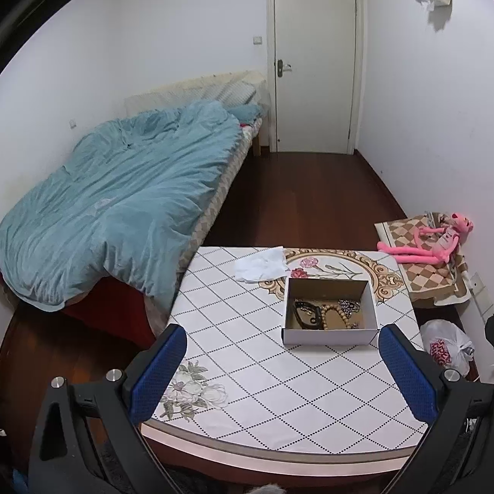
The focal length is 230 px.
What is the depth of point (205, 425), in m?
0.325
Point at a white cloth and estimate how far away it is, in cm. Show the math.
Pixel: (261, 263)
Opposite edges: (234, 272), (286, 261)
Size in the image = √((286 - 234)² + (272 - 261)²) = 53 px
Real size ≈ 13.7 cm
Distance = focal length · real size / size in the image = 230 · 13.7 / 53 = 59.5 cm
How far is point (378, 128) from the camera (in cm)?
169.3
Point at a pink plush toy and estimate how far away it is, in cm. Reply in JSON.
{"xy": [443, 254], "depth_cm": 79.3}
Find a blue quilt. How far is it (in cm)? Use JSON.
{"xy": [119, 204], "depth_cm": 51.7}
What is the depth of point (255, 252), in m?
0.637
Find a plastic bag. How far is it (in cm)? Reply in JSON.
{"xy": [446, 347], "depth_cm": 66.1}
